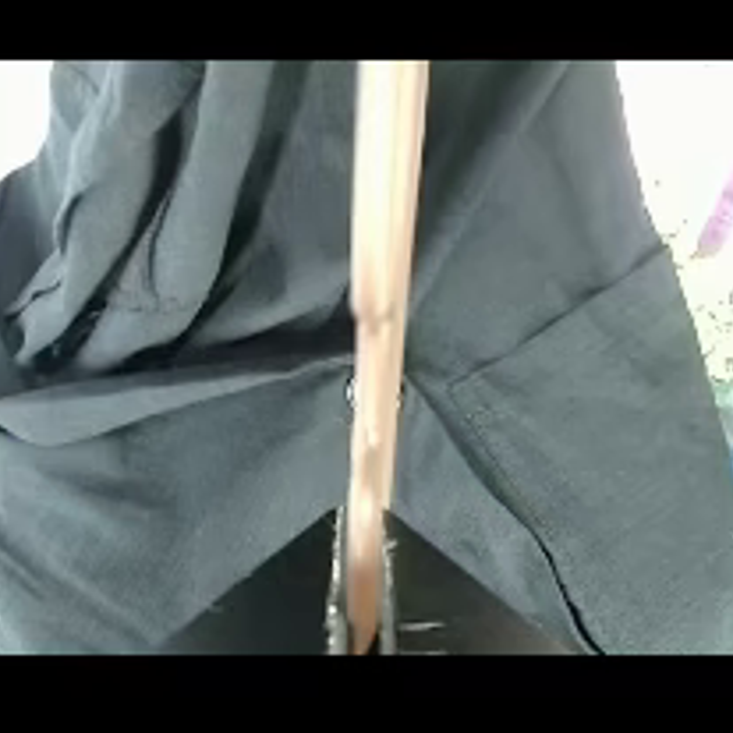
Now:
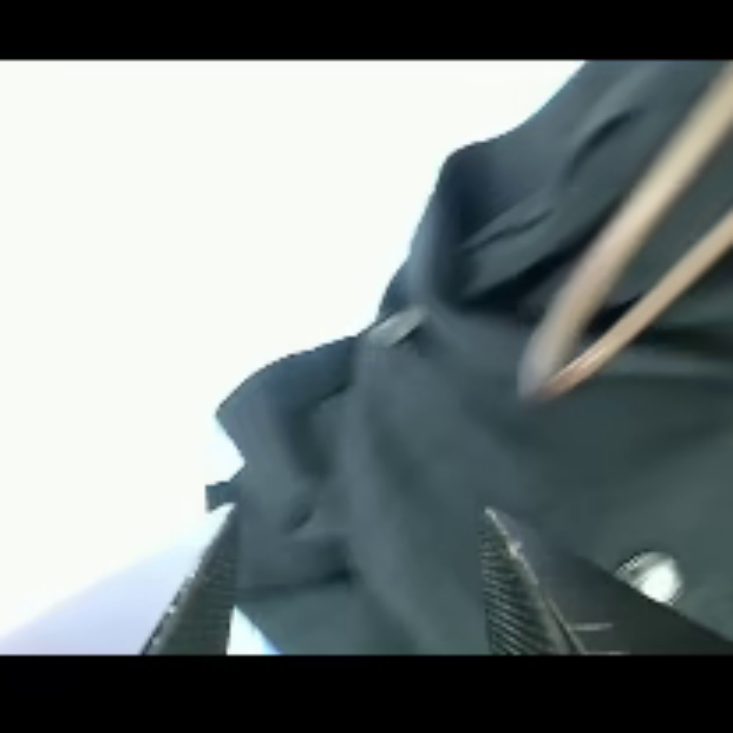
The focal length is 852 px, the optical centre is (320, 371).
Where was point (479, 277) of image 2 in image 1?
[28, 343]
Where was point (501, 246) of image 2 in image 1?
[38, 308]
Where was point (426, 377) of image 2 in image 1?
[18, 452]
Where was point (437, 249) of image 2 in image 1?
out of view
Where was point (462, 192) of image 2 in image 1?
out of view
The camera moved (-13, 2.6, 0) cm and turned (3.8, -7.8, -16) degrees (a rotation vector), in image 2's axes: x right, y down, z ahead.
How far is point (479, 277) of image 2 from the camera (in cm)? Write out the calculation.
Match in image 1: (28, 343)
Lens distortion: small
Corrected for the turn = (28, 343) rotated by (-3.8, 7.8, 16) degrees = (162, 338)
Parallax in x = 162 - 479 = -317 px
Pixels from centre = 162 - 320 = -158 px
Depth = (focal length * move right - pixels from centre * move ahead) / parallax = (852 * (-13) - (-158) * 0) / (-317) = (-11076 - 0) / (-317) = -11076 / (-317) = 34.9 cm
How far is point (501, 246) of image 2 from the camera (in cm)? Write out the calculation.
Match in image 1: (38, 308)
Lens distortion: small
Corrected for the turn = (38, 308) rotated by (-3.8, 7.8, 16) degrees = (181, 308)
Parallax in x = 181 - 501 = -320 px
Pixels from centre = 181 - 320 = -139 px
Depth = (focal length * move right - pixels from centre * move ahead) / parallax = (852 * (-13) - (-139) * 0) / (-320) = (-11076 - 0) / (-320) = -11076 / (-320) = 34.6 cm
